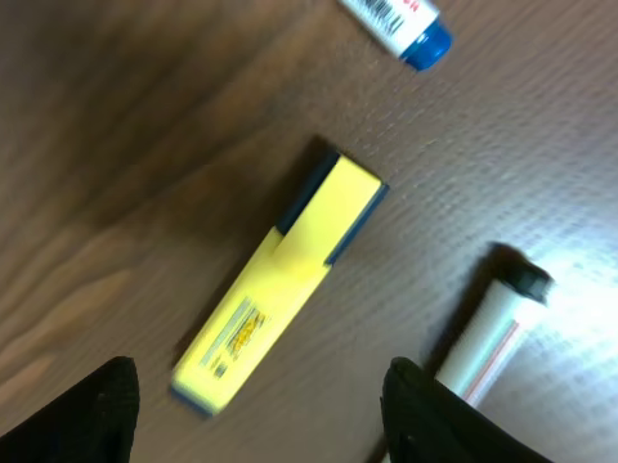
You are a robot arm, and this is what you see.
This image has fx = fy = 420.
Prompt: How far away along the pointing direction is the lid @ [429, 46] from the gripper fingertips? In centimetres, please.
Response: The forward distance from the fingertips along the gripper's pointing direction to the lid @ [429, 46] is 6.1 centimetres.

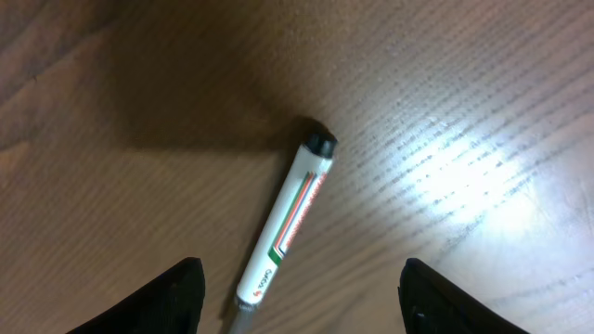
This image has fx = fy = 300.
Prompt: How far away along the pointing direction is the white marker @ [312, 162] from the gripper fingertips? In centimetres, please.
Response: The forward distance from the fingertips along the gripper's pointing direction to the white marker @ [312, 162] is 4.5 centimetres.

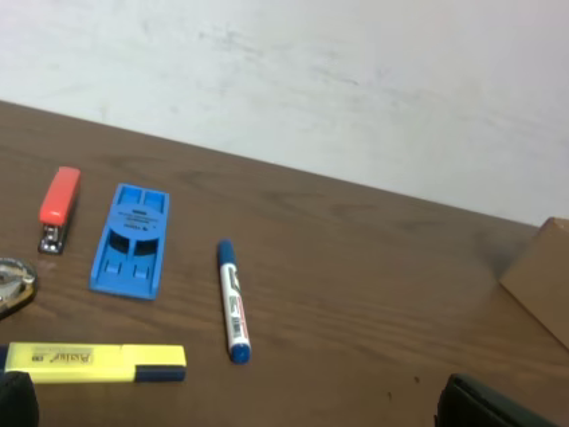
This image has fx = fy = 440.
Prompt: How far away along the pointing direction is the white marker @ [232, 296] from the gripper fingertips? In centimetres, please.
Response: The forward distance from the fingertips along the gripper's pointing direction to the white marker @ [232, 296] is 22.9 centimetres.

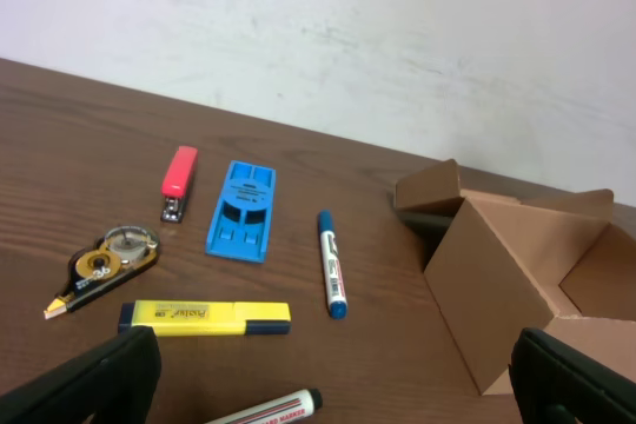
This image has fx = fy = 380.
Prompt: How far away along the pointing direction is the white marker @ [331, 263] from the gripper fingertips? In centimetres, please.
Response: The forward distance from the fingertips along the gripper's pointing direction to the white marker @ [331, 263] is 22.5 centimetres.

